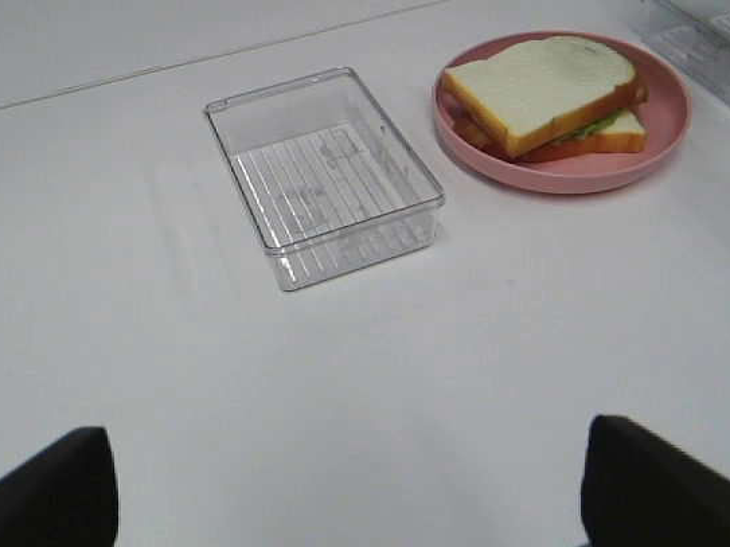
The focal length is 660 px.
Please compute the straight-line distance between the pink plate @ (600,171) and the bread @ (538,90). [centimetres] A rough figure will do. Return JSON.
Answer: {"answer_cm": 8}
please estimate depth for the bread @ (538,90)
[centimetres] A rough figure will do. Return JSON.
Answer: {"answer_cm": 53}
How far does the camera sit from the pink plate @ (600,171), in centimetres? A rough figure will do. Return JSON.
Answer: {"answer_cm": 54}
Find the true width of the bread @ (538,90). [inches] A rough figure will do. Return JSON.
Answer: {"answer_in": 5}
